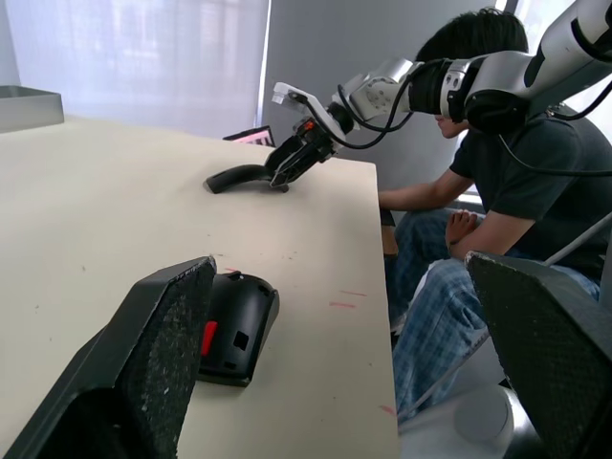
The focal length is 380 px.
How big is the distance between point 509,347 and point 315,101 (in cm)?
44.9

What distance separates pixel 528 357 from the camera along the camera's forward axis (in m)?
0.076

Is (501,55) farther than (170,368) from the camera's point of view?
Yes

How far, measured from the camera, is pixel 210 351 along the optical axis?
0.207 meters

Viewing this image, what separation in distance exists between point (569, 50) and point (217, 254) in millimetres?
351

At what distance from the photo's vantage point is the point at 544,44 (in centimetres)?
32.8

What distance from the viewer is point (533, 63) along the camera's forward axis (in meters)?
0.345

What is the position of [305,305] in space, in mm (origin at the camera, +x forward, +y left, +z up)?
(291, 3, -57)

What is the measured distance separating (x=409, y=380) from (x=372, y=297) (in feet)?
2.327

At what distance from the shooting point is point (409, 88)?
0.451m

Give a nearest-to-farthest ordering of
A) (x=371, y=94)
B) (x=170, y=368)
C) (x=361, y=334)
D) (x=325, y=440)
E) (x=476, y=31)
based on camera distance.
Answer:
(x=170, y=368)
(x=325, y=440)
(x=361, y=334)
(x=371, y=94)
(x=476, y=31)

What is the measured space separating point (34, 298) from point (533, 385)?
0.298m

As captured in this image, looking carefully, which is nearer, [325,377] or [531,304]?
[531,304]

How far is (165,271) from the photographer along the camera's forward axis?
0.281 feet

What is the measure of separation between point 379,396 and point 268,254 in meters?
0.177

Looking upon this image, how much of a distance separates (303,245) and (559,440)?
1.054 ft

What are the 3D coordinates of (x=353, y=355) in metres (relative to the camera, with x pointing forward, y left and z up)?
(0.247, -0.029, -0.081)

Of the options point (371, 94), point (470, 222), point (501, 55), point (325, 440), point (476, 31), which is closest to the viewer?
point (325, 440)

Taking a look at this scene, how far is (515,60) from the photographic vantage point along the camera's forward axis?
1.195ft

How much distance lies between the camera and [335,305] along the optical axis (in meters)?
0.296

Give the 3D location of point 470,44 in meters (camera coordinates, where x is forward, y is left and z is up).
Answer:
(0.809, -0.355, 0.416)

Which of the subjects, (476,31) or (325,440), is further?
(476,31)

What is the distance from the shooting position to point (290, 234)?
15.88 inches
